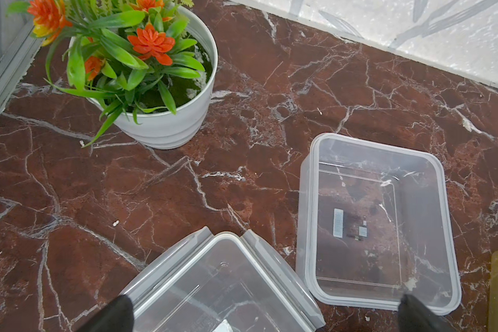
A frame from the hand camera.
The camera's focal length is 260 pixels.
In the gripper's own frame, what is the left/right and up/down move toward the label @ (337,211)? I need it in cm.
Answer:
right: 9.6; down: 12.9
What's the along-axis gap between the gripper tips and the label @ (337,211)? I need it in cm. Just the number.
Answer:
22.8
